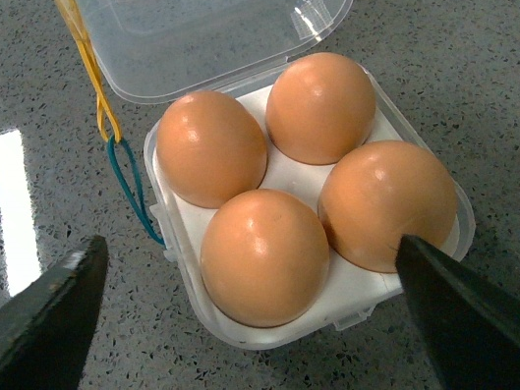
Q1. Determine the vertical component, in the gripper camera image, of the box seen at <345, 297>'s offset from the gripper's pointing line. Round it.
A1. The vertical component of the box seen at <345, 297>'s offset from the gripper axis, in the wrist image, is 3 centimetres down.

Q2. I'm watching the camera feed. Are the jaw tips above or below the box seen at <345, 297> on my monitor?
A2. In the photo, the jaw tips are above the box seen at <345, 297>.

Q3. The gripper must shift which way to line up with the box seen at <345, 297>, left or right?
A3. The lateral correction needed for the box seen at <345, 297> is to the right.

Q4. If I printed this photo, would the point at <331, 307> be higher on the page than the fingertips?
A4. No.

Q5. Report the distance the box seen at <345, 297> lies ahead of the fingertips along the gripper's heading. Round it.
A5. The gripper's remaining advance to be level with the box seen at <345, 297> is 1 centimetre.

